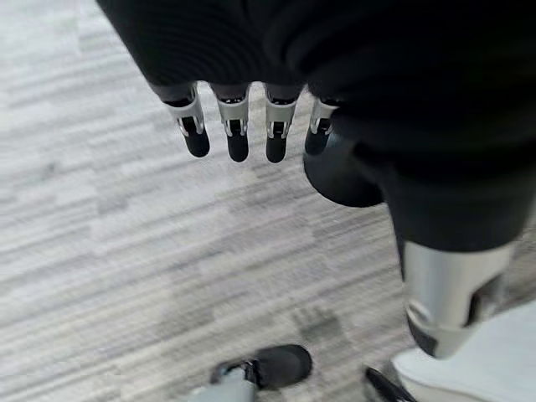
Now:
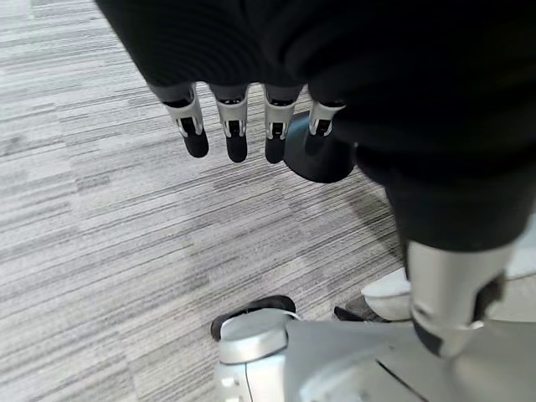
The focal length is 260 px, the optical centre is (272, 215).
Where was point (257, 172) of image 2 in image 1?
[278, 195]
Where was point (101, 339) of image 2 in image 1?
[100, 371]
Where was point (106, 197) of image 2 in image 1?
[122, 221]
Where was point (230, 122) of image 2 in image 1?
on the gripper
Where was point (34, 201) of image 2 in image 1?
[60, 225]
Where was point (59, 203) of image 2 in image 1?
[80, 227]
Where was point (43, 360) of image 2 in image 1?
[46, 387]
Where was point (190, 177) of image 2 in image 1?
[205, 201]
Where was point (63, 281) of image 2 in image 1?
[73, 307]
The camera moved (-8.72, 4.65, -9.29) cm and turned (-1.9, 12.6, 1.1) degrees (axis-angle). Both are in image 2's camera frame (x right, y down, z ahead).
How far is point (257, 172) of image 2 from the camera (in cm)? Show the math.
Match in image 1: (278, 195)
Lens distortion: small
Corrected for the turn = (278, 195) rotated by (1.9, -12.6, -1.1) degrees = (220, 186)
Parallax in x = 220 - 257 = -37 px
Pixels from centre = 220 - 272 = -52 px
Depth = (focal length * move right - pixels from centre * move ahead) / parallax = (260 * (-8.72) - (-52) * (-9.29)) / (-37) = (-2267.2 - 483.08) / (-37) = -2750.28 / (-37) = 74.3 cm
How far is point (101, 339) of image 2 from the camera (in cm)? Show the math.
Match in image 1: (100, 371)
Lens distortion: small
Corrected for the turn = (100, 371) rotated by (1.9, -12.6, -1.1) degrees = (11, 393)
Parallax in x = 11 - 101 = -90 px
Pixels from centre = 11 - 272 = -261 px
Depth = (focal length * move right - pixels from centre * move ahead) / parallax = (260 * (-8.72) - (-261) * (-9.29)) / (-90) = (-2267.2 - 2424.69) / (-90) = -4691.89 / (-90) = 52.1 cm
